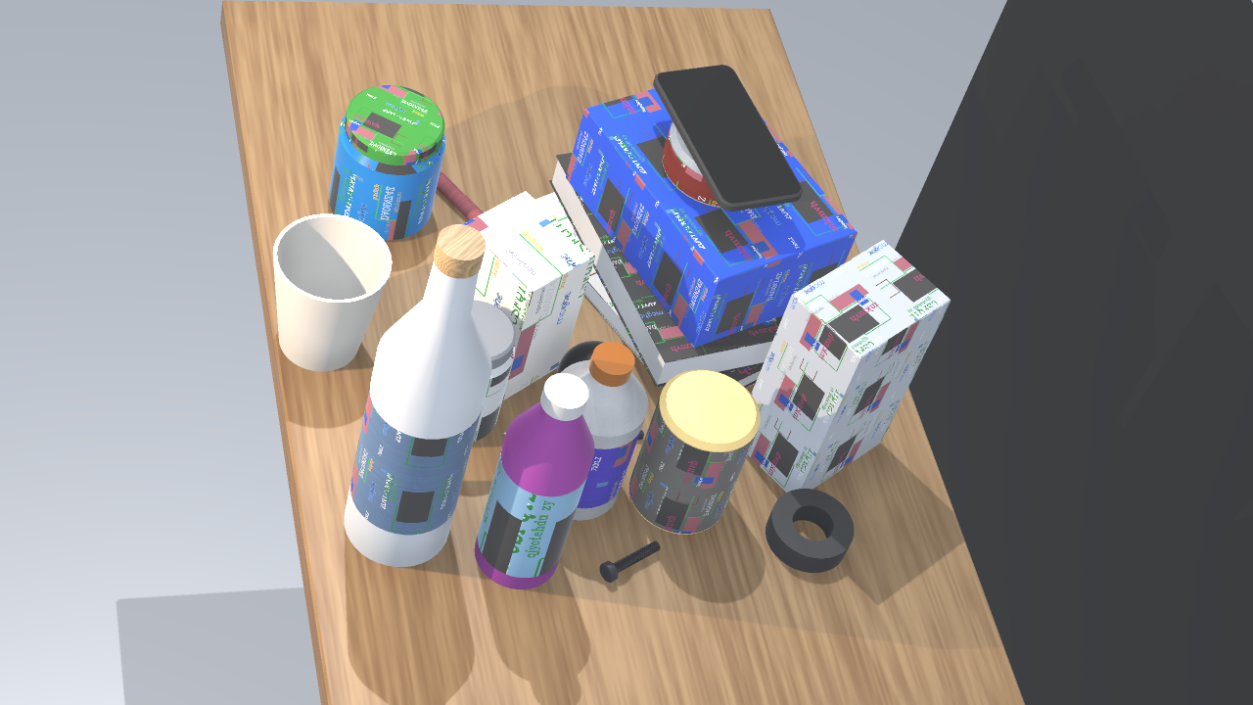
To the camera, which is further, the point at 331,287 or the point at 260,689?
the point at 260,689

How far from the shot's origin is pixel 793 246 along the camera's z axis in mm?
1665

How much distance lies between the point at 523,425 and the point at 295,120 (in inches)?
18.43

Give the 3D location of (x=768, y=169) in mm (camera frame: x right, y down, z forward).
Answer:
(107, -137, 1650)

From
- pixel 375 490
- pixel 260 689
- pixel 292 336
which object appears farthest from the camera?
pixel 260 689

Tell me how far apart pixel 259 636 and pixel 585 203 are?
0.910m

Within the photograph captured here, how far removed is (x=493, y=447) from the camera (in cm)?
164.4

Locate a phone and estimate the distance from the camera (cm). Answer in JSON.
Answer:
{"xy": [727, 138], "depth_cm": 166.2}

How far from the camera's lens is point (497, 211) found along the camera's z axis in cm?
162.2

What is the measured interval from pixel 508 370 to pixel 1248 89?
63.0 cm

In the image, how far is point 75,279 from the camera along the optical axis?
2.729 meters

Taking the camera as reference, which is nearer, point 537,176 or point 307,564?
point 307,564

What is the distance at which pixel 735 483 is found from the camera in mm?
1616

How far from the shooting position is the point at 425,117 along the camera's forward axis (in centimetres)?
170.7

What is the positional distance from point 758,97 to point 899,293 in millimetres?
416

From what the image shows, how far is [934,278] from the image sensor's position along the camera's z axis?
2290mm

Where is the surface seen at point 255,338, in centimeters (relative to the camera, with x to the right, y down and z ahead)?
(-46.0, -1.8, 273.0)

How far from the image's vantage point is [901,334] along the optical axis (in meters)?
1.571

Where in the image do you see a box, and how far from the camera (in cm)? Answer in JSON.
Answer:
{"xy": [842, 365], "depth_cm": 156.2}
